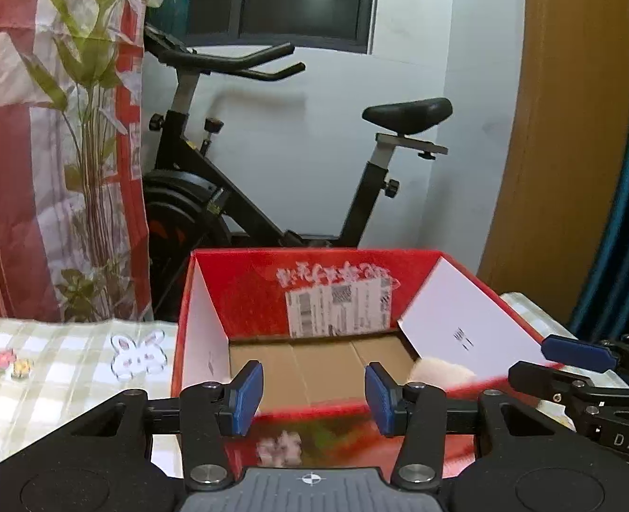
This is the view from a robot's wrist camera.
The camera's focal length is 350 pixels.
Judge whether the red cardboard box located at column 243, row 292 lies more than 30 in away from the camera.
no
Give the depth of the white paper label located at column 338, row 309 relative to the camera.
42.6 cm
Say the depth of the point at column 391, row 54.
107.6 cm
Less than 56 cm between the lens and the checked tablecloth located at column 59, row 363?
yes
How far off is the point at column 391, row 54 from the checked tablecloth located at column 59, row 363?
125.7 cm
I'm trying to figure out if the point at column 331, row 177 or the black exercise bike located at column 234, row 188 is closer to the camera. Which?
the black exercise bike located at column 234, row 188
